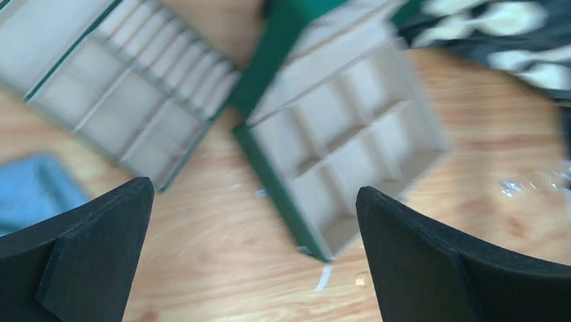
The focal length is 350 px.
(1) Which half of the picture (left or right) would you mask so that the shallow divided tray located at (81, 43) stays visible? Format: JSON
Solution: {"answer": "right"}
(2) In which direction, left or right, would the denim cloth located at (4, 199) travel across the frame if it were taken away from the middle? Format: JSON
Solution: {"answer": "left"}
